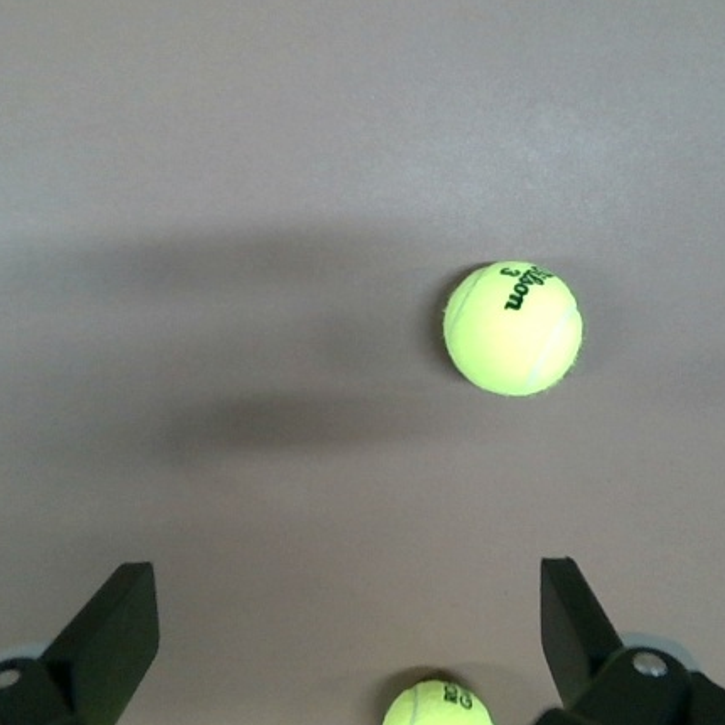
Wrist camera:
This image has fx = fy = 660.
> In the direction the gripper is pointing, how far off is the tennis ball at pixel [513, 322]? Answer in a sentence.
The tennis ball at pixel [513, 322] lies ahead of the gripper tips, along the gripper axis, by 0.151 m.
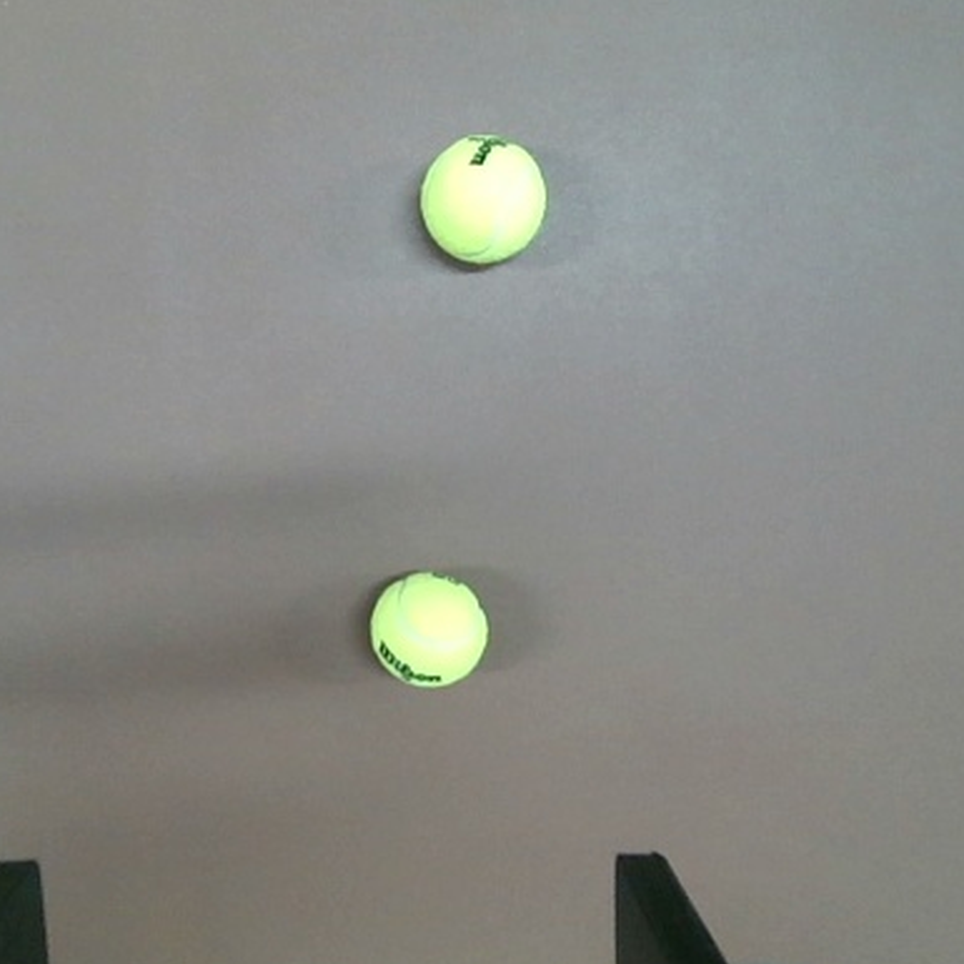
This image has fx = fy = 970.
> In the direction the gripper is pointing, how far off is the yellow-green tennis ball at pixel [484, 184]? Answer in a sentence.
The yellow-green tennis ball at pixel [484, 184] lies ahead of the gripper tips, along the gripper axis, by 0.373 m.
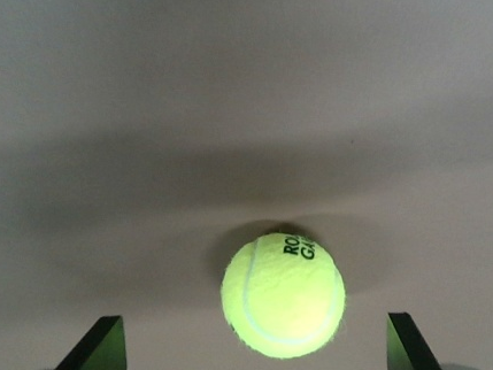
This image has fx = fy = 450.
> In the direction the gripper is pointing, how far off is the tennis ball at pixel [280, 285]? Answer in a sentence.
The tennis ball at pixel [280, 285] lies ahead of the gripper tips, along the gripper axis, by 0.064 m.
